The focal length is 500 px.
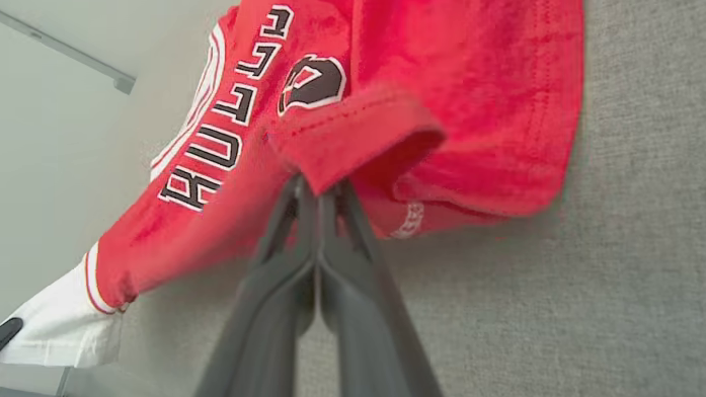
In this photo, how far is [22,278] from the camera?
1304 millimetres

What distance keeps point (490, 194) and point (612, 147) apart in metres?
0.038

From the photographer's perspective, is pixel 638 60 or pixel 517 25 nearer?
pixel 638 60

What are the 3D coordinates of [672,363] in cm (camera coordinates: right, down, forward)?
(8.4, 4.3, 14.4)

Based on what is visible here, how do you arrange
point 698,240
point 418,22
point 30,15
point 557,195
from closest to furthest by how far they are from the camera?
point 698,240 → point 557,195 → point 418,22 → point 30,15

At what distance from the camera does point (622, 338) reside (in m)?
0.152

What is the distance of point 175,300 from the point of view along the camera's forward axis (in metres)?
0.364

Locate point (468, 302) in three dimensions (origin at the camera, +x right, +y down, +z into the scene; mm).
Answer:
(41, 37, 188)

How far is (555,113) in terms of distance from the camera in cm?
17.1

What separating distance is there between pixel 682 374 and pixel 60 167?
151.9cm

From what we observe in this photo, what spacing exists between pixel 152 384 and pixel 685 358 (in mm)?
351

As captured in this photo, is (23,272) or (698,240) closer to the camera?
(698,240)

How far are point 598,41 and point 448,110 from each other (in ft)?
0.175

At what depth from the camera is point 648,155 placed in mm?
151

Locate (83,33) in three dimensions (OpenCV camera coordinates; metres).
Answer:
(-0.740, -0.450, 1.272)

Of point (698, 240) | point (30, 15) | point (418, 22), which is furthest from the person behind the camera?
point (30, 15)

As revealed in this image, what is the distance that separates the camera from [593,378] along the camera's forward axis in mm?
158

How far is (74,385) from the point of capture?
50.62 inches

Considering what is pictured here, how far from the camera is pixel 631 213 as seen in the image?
6.01 inches

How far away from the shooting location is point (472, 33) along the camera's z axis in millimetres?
194

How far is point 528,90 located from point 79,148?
1475mm

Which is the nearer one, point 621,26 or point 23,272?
point 621,26
